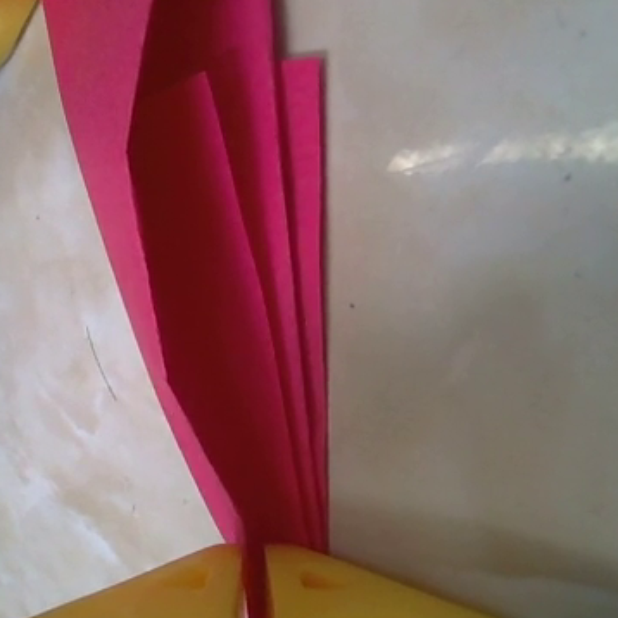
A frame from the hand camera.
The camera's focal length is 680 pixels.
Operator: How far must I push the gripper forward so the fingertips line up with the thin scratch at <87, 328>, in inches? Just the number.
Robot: 1.3
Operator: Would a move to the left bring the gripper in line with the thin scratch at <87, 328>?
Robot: yep
